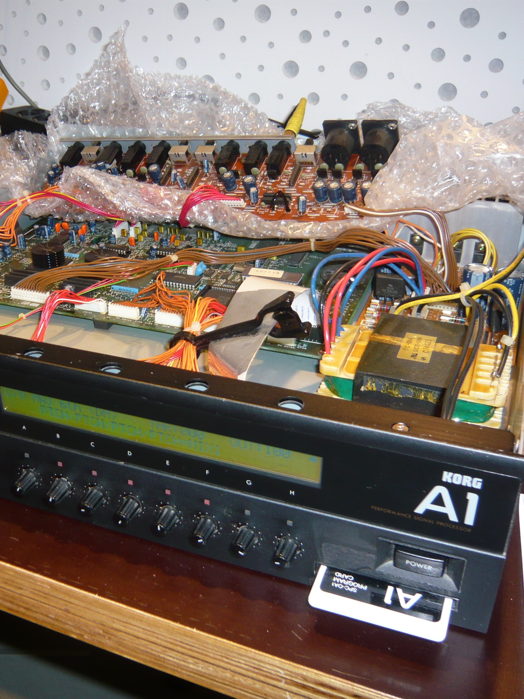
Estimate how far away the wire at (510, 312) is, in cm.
39.8
